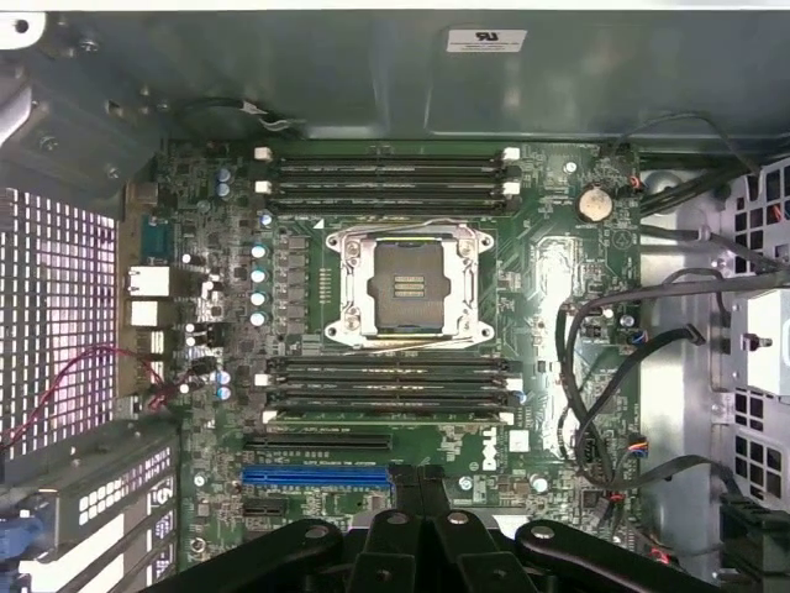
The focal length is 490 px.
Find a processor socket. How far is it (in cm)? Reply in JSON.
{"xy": [407, 274], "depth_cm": 30.3}
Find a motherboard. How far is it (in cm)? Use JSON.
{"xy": [365, 293], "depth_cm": 30.0}
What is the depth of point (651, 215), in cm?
31.8
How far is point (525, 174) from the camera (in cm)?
30.5
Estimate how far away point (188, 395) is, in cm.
30.6
